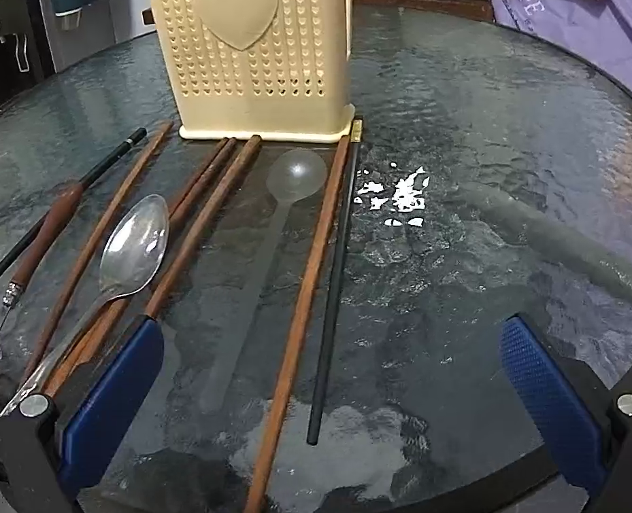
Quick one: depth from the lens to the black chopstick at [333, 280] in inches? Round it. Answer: approx. 8 in
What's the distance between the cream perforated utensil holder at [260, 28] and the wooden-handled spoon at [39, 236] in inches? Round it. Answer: approx. 8 in
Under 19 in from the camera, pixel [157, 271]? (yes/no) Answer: yes
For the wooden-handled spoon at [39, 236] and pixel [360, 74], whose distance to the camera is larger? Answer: pixel [360, 74]
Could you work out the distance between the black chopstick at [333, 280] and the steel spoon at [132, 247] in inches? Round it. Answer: approx. 4 in
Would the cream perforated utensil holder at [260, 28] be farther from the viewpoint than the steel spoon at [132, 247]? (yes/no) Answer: yes
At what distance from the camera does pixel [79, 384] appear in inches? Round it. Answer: approx. 3 in
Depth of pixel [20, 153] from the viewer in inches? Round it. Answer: approx. 13 in
